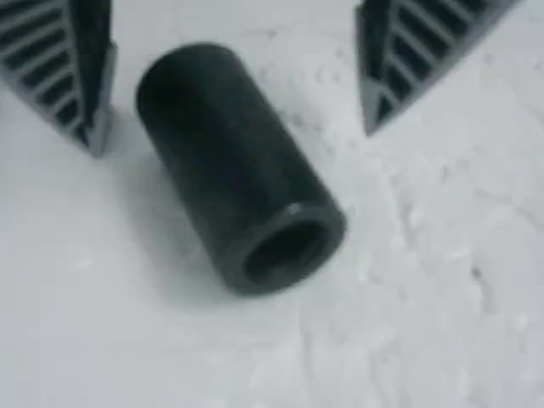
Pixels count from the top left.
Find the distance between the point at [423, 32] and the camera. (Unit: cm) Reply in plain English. Relative to the camera, the point at [423, 32] sits at a depth of 6.8 centimetres.
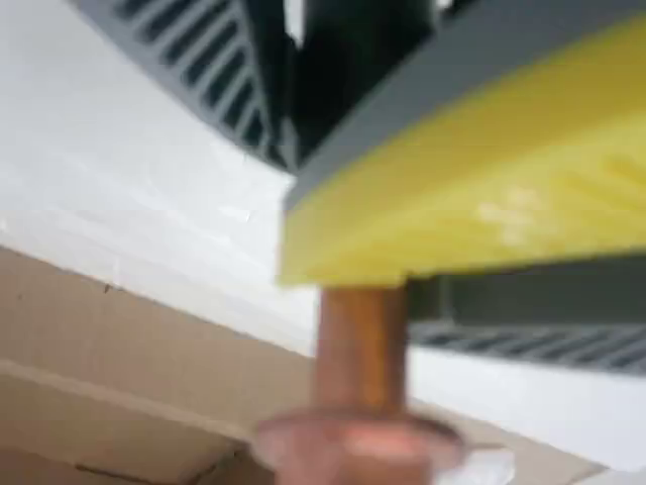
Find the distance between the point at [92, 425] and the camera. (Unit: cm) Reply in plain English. Relative to the camera, the point at [92, 425] sits at a depth of 27.2 centimetres.
